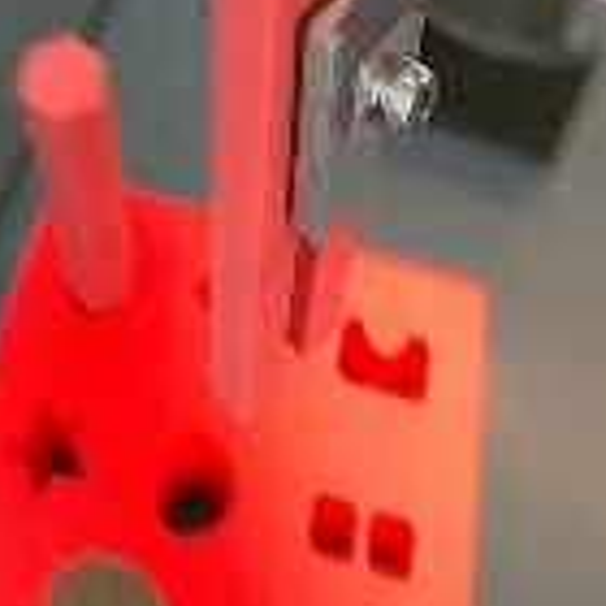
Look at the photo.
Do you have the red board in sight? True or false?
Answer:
True
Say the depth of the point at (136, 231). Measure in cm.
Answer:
It's about 34.6 centimetres away.
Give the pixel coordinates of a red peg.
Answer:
(75, 166)
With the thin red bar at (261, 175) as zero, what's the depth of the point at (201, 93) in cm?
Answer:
33.1 centimetres more distance.
